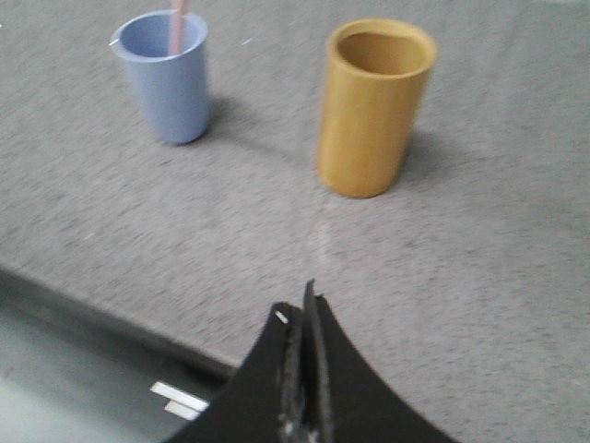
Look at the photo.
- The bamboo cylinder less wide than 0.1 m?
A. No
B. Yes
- B.
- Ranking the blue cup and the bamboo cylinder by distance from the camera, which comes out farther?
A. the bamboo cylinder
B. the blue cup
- B.
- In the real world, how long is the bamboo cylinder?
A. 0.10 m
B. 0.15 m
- B.
